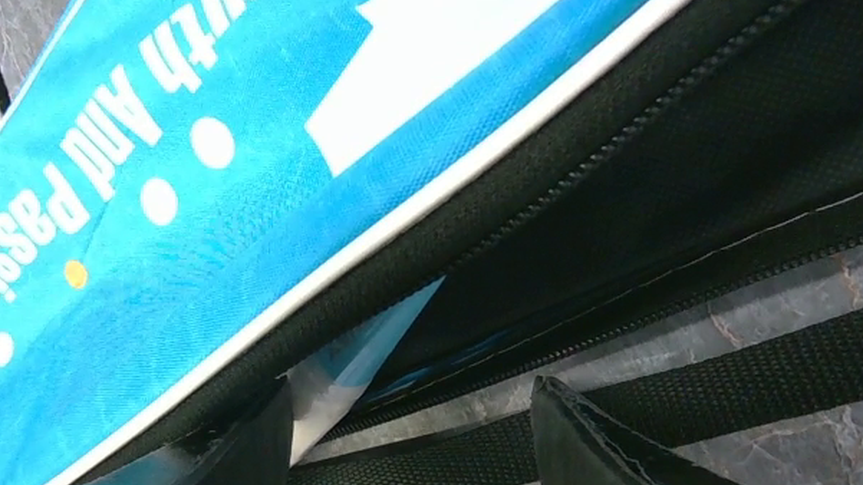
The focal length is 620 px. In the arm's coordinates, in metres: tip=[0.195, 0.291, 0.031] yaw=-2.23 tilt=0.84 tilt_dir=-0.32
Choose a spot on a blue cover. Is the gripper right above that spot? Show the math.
Blue cover: pixel (250, 105)
Spot straight below the gripper: (439, 373)
Error right in the picture: about -0.028 m
Error up in the picture: about 0.064 m
Picture right, in the arm's axes = (cos(yaw), sin(yaw)) = (cos(-2.23), sin(-2.23)) = (-0.612, -0.790)
Picture up, in the arm's axes = (-sin(yaw), cos(yaw)) = (0.790, -0.612)
Move = error right * picture right + error up * picture up = -0.028 * (-0.612, -0.790) + 0.064 * (0.790, -0.612) = (0.068, -0.017) m
New position = tip + move = (0.195, 0.291) + (0.068, -0.017) = (0.263, 0.274) m
Distance to move = sqrt(0.068^2 + (-0.017)^2) = 0.070 m
Lined up (within 0.02 m)? 0.070 >= 0.02, so no
